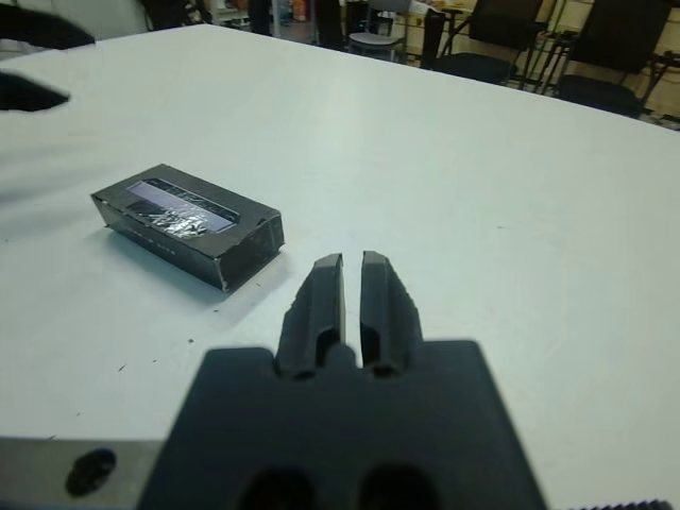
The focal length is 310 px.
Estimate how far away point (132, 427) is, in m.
0.131
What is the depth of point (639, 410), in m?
0.149
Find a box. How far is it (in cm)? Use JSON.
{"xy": [206, 228], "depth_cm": 18.2}
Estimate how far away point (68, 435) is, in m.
0.127
